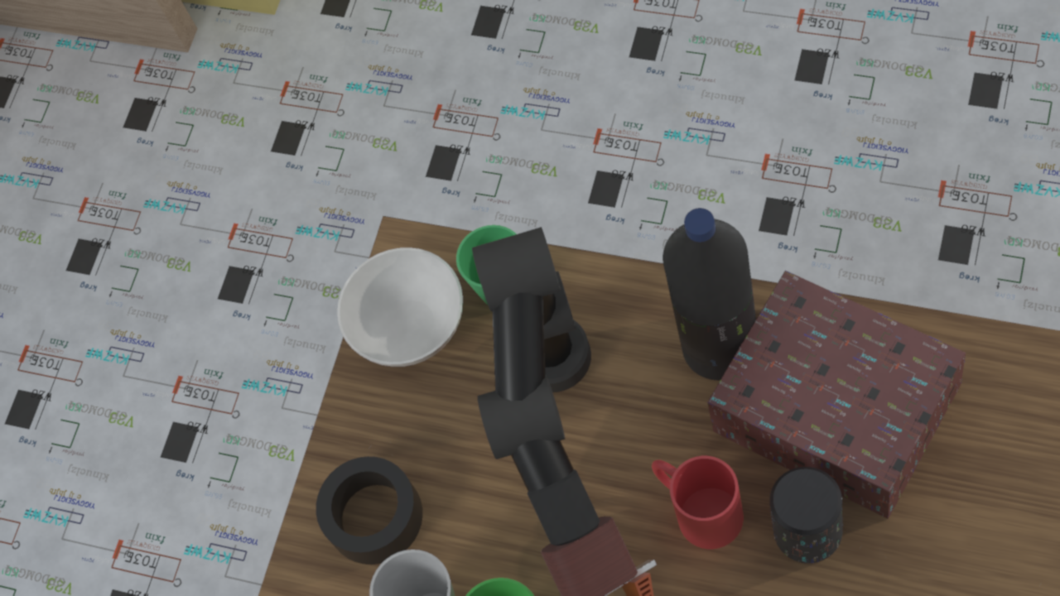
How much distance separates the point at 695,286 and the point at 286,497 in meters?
1.160

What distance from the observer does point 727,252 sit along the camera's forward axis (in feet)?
5.876

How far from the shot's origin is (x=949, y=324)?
6.564ft

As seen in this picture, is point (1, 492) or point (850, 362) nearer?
point (850, 362)

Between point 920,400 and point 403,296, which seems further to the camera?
point 403,296

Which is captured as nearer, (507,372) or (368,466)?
(507,372)

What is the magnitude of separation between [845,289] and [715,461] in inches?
37.81

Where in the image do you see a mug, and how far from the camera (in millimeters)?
(704, 498), 1957 millimeters

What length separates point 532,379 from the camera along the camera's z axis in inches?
69.19

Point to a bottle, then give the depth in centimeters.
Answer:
(709, 290), 180.6 centimeters

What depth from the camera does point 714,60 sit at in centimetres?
298.3

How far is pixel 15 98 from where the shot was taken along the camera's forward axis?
3186mm

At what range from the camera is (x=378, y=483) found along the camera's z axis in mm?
2026

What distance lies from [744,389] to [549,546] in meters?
0.284

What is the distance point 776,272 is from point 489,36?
67.6cm

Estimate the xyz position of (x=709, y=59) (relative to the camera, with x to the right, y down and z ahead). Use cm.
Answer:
(30.1, -40.2, 298.5)

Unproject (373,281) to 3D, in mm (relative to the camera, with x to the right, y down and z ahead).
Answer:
(-187, -19, 2111)

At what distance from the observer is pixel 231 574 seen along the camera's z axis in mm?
2736

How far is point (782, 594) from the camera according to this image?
1.903 meters
